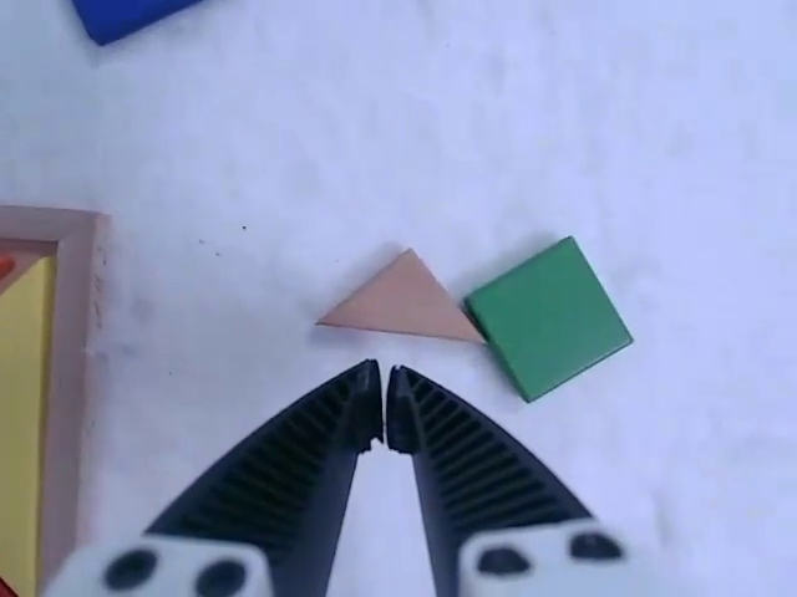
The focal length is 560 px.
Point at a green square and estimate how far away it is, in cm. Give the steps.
Pixel: (549, 320)
Endpoints: (516, 266), (579, 372)
Span in pixels = √((579 - 516)² + (372 - 266)²) = 123 px
Actual span ≈ 3.5 cm
Distance from the camera = focal length × actual span / span in pixels = 560 × 3.5 / 123 = 15.9 cm
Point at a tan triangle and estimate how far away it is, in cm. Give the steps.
Pixel: (402, 301)
Endpoints: (401, 332), (410, 251)
Span in pixels = √((410 - 401)² + (332 - 251)²) = 81 px
Actual span ≈ 2.3 cm
Distance from the camera = focal length × actual span / span in pixels = 560 × 2.3 / 81 = 15.9 cm
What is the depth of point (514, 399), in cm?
16.8
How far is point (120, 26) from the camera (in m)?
0.16
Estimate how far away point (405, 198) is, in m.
0.17
